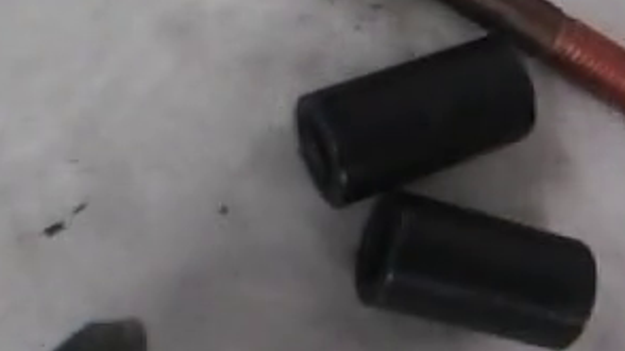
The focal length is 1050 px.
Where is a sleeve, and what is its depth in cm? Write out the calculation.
Pixel: (477, 266)
Opposite edges: (360, 242), (594, 299)
Size in pixels = √((594 − 360)² + (299 − 242)²) = 241 px
Actual size ≈ 3.6 cm
Distance = focal length × actual size / size in pixels = 1050 × 3.6 / 241 = 15.7 cm
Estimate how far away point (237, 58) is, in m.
0.155
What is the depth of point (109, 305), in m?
0.145
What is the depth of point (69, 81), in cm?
14.6
